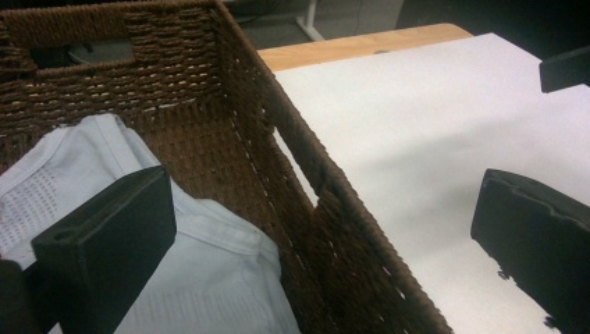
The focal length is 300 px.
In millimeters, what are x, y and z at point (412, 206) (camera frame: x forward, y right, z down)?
(298, 116, 38)

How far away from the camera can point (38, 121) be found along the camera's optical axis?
297 millimetres

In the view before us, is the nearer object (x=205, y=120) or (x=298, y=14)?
(x=205, y=120)

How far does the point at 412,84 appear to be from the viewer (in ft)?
1.462

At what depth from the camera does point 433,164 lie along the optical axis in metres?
0.339

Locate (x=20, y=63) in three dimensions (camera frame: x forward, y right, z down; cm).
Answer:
(25.6, -23.5, -8.9)

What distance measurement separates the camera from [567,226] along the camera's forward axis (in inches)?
2.40

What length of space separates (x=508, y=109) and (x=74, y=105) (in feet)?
1.772

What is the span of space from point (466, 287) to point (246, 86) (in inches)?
9.91

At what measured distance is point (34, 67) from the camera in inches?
10.37

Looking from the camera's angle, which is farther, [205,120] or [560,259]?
[205,120]

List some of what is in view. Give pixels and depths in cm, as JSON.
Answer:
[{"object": "basket", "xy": [327, 202], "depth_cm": 16.9}]

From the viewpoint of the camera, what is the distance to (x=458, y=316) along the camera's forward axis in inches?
9.18

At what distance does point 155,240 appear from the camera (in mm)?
80

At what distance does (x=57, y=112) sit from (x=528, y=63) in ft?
2.280

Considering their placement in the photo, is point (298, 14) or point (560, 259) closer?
point (560, 259)

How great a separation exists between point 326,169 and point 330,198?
16mm

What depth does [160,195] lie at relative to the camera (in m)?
0.082
